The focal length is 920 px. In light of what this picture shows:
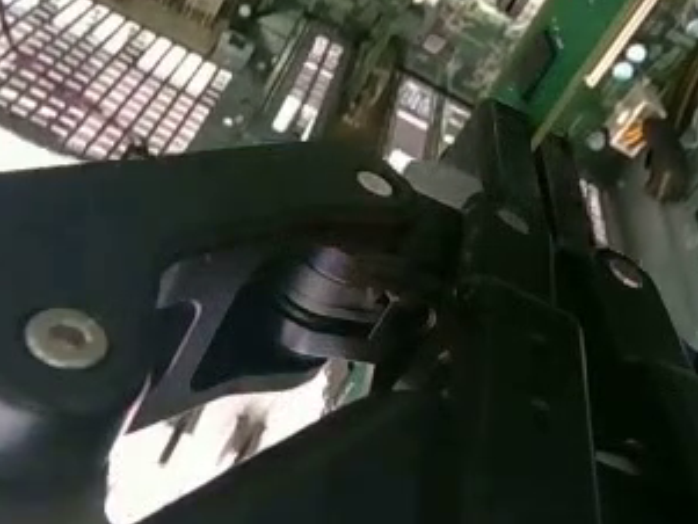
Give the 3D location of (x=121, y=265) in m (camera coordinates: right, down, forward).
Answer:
(-0.021, 0.000, 0.087)

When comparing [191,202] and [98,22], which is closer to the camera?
[191,202]

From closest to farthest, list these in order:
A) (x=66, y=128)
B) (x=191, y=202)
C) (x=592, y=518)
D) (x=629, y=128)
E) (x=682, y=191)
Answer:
(x=592, y=518) < (x=191, y=202) < (x=66, y=128) < (x=682, y=191) < (x=629, y=128)

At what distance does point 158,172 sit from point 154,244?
0.013m

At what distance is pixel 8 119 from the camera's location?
0.253 metres

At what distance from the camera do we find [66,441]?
0.074 metres

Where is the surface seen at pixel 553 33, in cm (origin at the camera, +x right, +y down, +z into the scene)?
(3.8, -4.2, 16.5)

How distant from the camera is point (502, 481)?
7.5cm

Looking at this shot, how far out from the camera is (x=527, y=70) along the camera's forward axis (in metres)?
0.166

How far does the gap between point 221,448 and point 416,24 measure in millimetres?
278

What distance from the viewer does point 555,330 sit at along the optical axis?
0.321ft

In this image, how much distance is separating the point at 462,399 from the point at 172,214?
3.5cm

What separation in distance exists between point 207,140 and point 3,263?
23.2 centimetres

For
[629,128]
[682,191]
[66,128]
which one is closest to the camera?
[66,128]

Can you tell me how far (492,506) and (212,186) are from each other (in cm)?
4.9

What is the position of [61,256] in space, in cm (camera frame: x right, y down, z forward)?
(-2.5, -0.1, 8.6)

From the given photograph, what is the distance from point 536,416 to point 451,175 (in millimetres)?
64

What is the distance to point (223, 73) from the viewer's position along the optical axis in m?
0.349

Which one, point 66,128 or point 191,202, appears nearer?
point 191,202

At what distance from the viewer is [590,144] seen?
38.3 centimetres

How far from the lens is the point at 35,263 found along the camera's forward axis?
0.275 feet

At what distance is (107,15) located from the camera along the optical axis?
13.43 inches

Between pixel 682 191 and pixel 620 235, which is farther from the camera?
pixel 620 235
